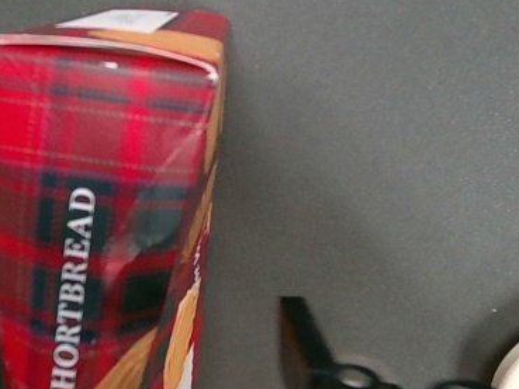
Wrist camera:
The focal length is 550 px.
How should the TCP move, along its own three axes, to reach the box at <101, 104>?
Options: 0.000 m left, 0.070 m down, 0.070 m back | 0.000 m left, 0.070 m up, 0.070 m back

0.000 m left, 0.070 m up, 0.070 m back

